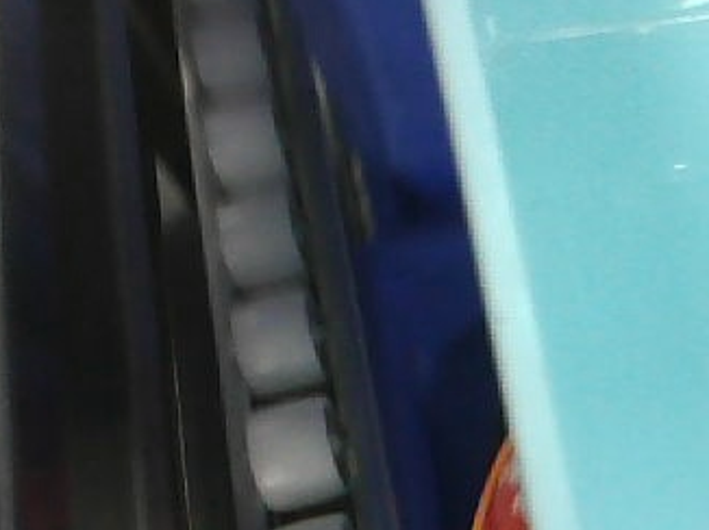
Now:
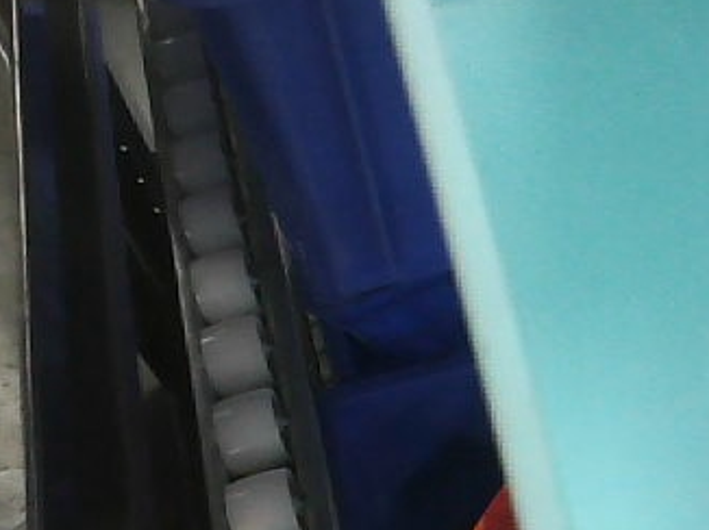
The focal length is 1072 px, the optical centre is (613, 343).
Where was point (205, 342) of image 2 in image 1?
[219, 217]
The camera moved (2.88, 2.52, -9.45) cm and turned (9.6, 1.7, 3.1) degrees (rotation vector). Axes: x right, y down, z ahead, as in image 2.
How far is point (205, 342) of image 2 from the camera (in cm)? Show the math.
In image 1: (219, 217)
Lens distortion: small
Corrected for the turn = (219, 217) rotated by (-9.6, -1.7, -3.1) degrees = (183, 419)
Shift in y = 419 - 342 = 77 px
Pixels from centre = 419 - 343 = 76 px
Depth = (focal length * move down - pixels from centre * move ahead) / shift = (1072 * 2.52 - 76 * (-9.45)) / 77 = (2701.44 - (-718.2)) / 77 = 3419.64 / 77 = 44.4 cm
